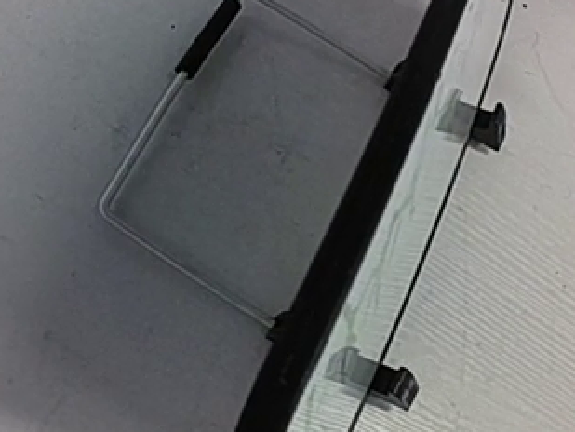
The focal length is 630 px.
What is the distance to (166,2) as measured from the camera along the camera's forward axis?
0.336 meters

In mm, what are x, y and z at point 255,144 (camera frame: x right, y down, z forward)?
(-16, -37, 322)

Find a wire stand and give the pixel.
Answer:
(209, 40)

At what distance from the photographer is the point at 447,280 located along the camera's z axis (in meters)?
0.325

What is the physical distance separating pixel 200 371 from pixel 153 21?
187mm

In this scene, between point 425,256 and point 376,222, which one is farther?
point 425,256

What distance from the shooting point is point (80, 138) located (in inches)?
11.80

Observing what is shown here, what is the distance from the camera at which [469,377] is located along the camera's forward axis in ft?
1.021

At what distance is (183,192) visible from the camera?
30.5 cm

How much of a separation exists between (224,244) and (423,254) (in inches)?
4.09

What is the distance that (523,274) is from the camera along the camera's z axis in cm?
33.8

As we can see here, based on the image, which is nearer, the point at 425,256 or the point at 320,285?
the point at 320,285

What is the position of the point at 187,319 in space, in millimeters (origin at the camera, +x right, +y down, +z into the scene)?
(-46, 48, 286)

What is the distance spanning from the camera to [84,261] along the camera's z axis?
0.282m

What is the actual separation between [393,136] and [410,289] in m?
0.241

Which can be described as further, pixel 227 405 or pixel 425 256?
pixel 425 256

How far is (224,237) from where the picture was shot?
0.993ft

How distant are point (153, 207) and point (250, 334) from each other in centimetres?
7.6
